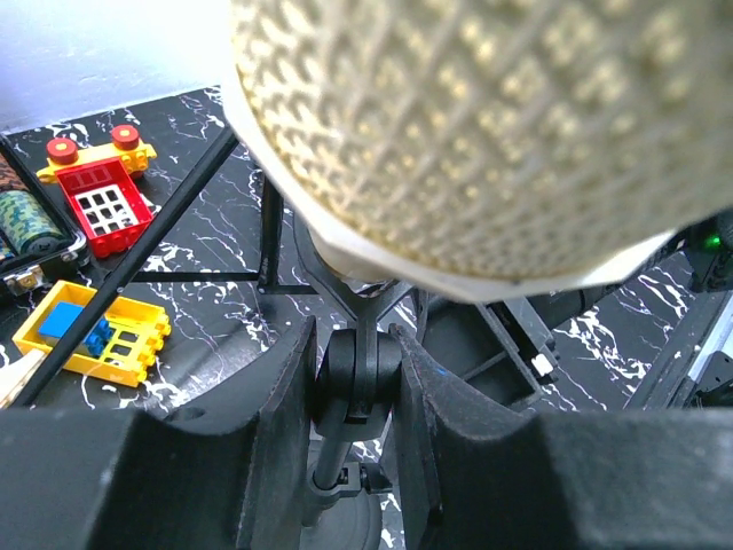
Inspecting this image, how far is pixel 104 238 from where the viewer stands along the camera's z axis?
443 mm

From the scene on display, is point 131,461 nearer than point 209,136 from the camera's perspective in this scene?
Yes

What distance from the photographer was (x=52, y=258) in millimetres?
402

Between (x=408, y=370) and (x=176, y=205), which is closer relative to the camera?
(x=408, y=370)

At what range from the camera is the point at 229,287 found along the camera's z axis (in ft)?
1.525

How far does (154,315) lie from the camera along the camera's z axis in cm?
40.1

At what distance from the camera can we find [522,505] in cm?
2.9

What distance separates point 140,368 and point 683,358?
59.4cm

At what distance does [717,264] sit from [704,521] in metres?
0.255

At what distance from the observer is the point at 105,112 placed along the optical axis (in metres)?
0.600

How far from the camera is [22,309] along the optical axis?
40.2cm

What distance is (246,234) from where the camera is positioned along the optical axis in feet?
1.686

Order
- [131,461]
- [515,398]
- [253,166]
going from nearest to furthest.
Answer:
[131,461]
[515,398]
[253,166]

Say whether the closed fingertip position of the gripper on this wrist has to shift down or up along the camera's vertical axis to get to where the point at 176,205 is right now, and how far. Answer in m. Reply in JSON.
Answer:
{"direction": "up", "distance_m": 0.065}

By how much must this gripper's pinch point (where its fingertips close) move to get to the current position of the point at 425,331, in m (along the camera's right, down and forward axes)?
(0.034, 0.007, 0.068)

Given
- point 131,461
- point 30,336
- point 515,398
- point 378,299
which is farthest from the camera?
point 30,336

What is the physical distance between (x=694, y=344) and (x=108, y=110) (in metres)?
0.821

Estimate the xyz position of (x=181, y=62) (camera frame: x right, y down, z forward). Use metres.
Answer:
(-0.255, -0.312, 0.641)

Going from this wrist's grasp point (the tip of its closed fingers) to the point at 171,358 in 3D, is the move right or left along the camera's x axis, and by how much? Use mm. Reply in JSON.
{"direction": "left", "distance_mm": 167}

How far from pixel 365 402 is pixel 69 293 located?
0.378m

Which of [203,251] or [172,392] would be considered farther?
[203,251]

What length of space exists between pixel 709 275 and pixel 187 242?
45.4cm

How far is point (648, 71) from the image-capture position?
0.121 feet

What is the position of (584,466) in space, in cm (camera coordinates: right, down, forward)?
(1.6, 1.3, 3.1)

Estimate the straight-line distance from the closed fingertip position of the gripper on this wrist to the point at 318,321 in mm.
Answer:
314

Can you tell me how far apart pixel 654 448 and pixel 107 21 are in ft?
2.263

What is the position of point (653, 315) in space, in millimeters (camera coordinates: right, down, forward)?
(376, 47, 564)
